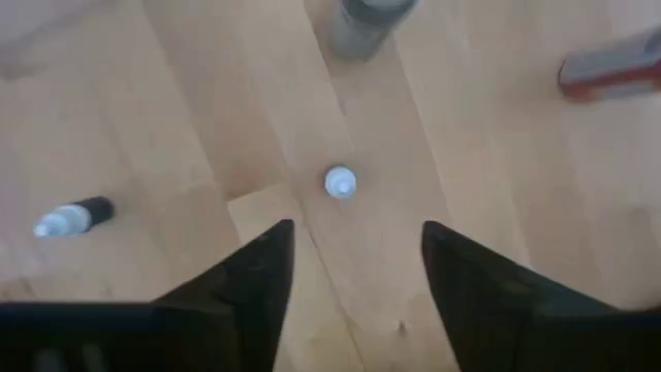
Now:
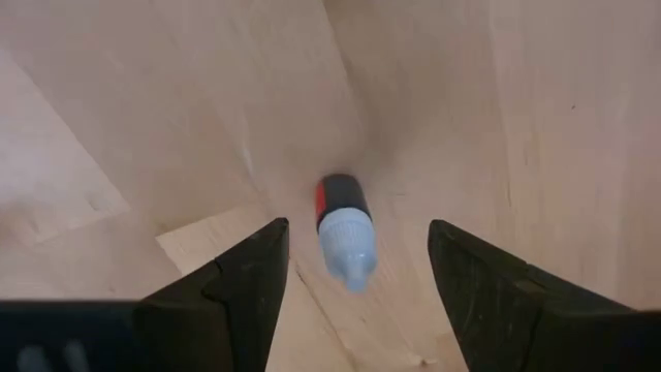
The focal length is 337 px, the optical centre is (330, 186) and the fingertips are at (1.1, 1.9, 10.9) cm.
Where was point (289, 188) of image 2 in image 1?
[306, 168]
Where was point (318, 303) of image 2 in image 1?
[323, 263]
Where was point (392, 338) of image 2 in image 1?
[378, 301]
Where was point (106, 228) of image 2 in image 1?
[198, 194]
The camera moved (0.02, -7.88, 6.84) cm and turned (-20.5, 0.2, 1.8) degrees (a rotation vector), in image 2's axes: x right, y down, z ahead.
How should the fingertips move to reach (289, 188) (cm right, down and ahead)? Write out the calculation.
Same point in image 1: (306, 168)
Lens distortion: small
With the camera's turn undone = (306, 168) rotated by (20.5, -0.2, -1.8) degrees = (300, 40)
Disparity in y = 40 - 188 = -148 px
Pixels from centre = 40 - 186 = -146 px
Depth = (focal length * move down - pixels from centre * move ahead) / disparity = (337 * (-7.88) - (-146) * 6.84) / (-148) = (-2655.56 - (-998.64)) / (-148) = -1656.92 / (-148) = 11.2 cm
Right of the camera = (x - centre x) * depth / focal length = (289 - 330) * 11.2 / 337 = -1.4 cm
Down from the camera = (y - centre y) * depth / focal length = (188 - 186) * 11.2 / 337 = 0.1 cm
Offset = (right, down, depth) - fingertips = (-1.4, 0.1, 11.2) - (1.1, 1.9, 10.9) = (-2.5, -1.8, 0.3) cm
Between the fingers? maybe
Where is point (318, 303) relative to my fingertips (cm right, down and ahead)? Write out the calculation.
Same point in image 1: (323, 263)
Lens distortion: small
With the camera's turn undone = (323, 263) rotated by (20.5, -0.2, -1.8) degrees = (322, 141)
Disparity in y = 141 - 303 = -162 px
Pixels from centre = 141 - 186 = -45 px
Depth = (focal length * move down - pixels from centre * move ahead) / disparity = (337 * (-7.88) - (-45) * 6.84) / (-162) = (-2655.56 - (-307.8)) / (-162) = -2347.76 / (-162) = 14.5 cm
Right of the camera = (x - centre x) * depth / focal length = (318 - 330) * 14.5 / 337 = -0.5 cm
Down from the camera = (y - centre y) * depth / focal length = (303 - 186) * 14.5 / 337 = 5.0 cm
Offset = (right, down, depth) - fingertips = (-0.5, 5.0, 14.5) - (1.1, 1.9, 10.9) = (-1.6, 3.1, 3.6) cm
Between the fingers? no
